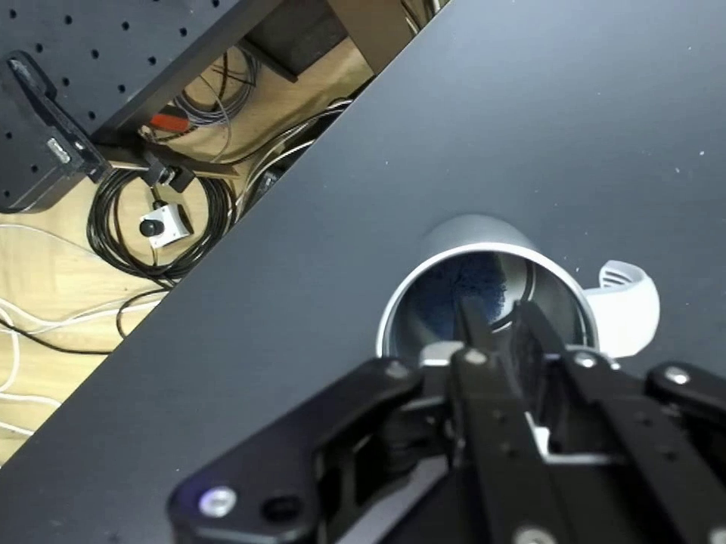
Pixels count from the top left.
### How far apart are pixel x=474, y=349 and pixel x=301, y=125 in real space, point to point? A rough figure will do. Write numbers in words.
One thousand one hundred twenty millimetres

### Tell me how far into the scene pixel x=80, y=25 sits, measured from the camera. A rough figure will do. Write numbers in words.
Four hundred nine millimetres

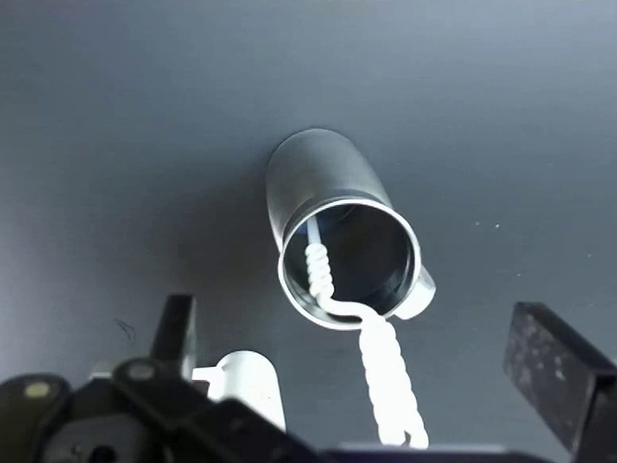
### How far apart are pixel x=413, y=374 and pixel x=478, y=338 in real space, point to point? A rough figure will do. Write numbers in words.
Seventy-nine millimetres

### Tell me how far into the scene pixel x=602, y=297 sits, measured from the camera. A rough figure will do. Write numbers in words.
Six hundred forty millimetres

